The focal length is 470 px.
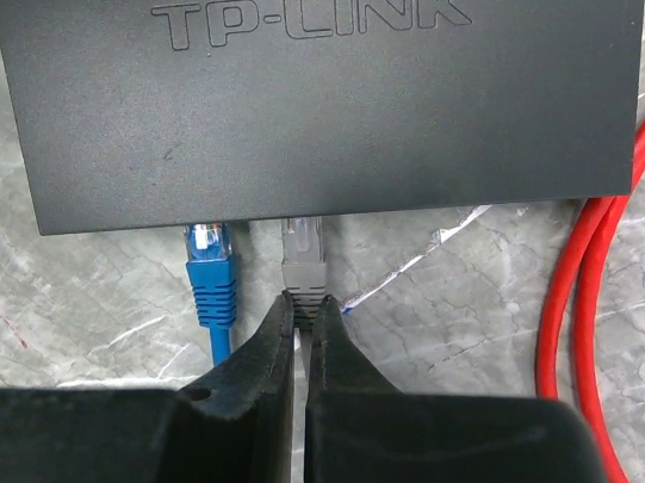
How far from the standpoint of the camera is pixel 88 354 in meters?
0.163

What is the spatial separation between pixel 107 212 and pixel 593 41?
0.130 meters

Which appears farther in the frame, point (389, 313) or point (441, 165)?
point (389, 313)

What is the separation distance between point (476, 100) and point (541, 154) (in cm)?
2.2

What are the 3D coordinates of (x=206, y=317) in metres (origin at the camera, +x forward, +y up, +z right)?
(0.145, -0.024, -0.036)

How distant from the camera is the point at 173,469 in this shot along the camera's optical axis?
0.037 metres

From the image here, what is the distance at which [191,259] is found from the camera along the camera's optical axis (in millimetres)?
140

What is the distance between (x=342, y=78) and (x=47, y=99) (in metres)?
0.075

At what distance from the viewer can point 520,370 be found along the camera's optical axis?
15.8 cm

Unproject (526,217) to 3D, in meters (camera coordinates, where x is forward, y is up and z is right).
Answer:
(0.147, 0.007, 0.064)

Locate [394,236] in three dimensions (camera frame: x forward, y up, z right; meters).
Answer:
(0.150, 0.001, 0.023)

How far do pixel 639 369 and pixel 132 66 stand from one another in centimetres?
18.1

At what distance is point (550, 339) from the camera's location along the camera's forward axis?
0.147 meters

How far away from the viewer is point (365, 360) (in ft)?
0.303

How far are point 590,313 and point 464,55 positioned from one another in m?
0.088

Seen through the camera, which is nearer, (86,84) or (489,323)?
(86,84)

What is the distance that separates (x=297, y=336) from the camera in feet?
0.361

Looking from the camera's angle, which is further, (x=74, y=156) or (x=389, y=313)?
(x=389, y=313)

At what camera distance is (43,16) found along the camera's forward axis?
0.379 ft

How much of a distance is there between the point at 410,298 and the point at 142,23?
11.0 cm

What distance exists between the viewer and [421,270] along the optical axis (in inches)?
5.98
